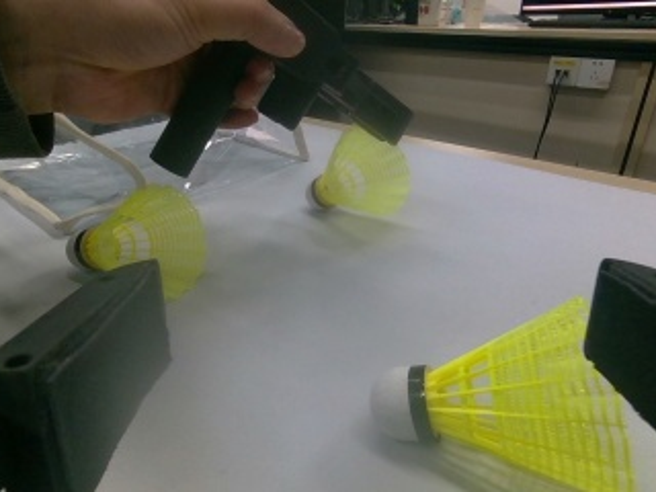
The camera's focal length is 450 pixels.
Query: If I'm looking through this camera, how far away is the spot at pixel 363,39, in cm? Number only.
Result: 173.1
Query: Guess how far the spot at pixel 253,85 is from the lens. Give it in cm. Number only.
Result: 24.2
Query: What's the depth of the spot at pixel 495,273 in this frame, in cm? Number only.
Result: 26.7
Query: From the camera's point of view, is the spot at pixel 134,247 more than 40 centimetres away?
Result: nope
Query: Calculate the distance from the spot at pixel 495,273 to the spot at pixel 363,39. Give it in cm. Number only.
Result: 167.9
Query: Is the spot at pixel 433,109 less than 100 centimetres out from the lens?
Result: nope
